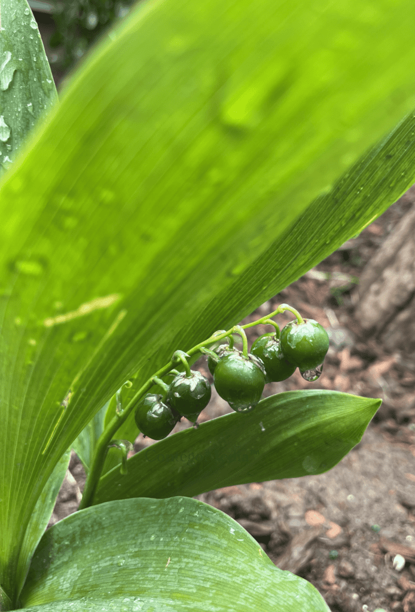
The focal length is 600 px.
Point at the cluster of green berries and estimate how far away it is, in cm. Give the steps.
Location: (236, 376)
Opposite edges: (135, 419), (326, 335)
Size in the image = √((326 − 135)² + (419 − 335)²) = 209 px
Real size ≈ 3.6 cm
Distance from the camera = focal length × real size ÷ size in the image = 600 × 3.6 ÷ 209 = 10.3 cm
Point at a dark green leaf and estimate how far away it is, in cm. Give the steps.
Location: (249, 446)
Opposite edges: (97, 492), (378, 407)
Size in the image = √((378 − 97)² + (492 − 407)²) = 294 px
Real size ≈ 6.2 cm
Distance from the camera = focal length × real size ÷ size in the image = 600 × 6.2 ÷ 294 = 12.7 cm
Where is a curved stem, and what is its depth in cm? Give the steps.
Location: (150, 383)
Opposite edges: (78, 508), (287, 304)
Size in the image = √((287 − 78)² + (508 − 304)²) = 292 px
Real size ≈ 5.6 cm
Distance from the camera = focal length × real size ÷ size in the image = 600 × 5.6 ÷ 292 = 11.5 cm
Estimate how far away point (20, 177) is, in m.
0.07
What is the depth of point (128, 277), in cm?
7.3
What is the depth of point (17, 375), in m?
0.09
